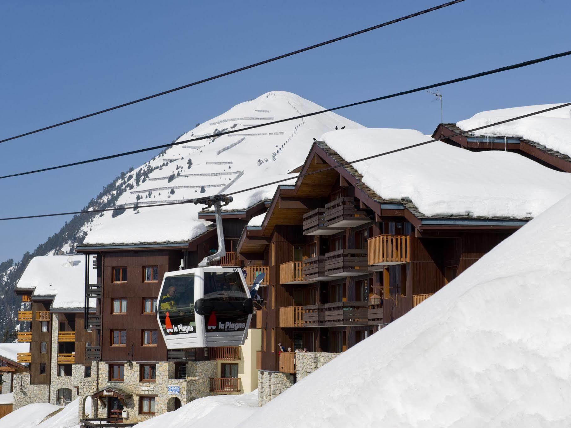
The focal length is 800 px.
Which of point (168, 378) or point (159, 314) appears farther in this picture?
point (168, 378)

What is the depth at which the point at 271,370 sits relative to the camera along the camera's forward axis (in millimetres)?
36792

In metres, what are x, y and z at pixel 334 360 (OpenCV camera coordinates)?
(0.47, 1.42, 7.72)

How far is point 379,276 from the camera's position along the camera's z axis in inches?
1134

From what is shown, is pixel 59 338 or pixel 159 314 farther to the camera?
pixel 59 338

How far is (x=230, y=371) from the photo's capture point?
5011cm

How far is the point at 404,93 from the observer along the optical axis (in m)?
11.1

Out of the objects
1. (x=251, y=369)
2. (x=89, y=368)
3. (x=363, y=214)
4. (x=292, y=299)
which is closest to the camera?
(x=363, y=214)

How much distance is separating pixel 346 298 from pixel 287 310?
4.18 m

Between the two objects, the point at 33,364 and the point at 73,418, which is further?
the point at 33,364

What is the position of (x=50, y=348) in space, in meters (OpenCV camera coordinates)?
(-20.36, 11.61, 69.20)

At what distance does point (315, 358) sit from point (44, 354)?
45.8 m

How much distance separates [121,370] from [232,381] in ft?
24.5

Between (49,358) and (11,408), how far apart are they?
27.2ft

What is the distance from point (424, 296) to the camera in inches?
988

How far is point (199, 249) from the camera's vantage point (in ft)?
164

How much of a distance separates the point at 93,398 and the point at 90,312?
6.79 m

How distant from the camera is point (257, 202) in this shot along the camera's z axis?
48462 mm

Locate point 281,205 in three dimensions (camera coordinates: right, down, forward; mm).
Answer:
(-173, -373, 33880)

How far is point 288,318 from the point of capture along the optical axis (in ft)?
116

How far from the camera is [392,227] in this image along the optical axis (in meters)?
27.4

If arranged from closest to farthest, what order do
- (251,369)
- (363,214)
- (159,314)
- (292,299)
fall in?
(159,314), (363,214), (292,299), (251,369)

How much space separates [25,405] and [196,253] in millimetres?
29830
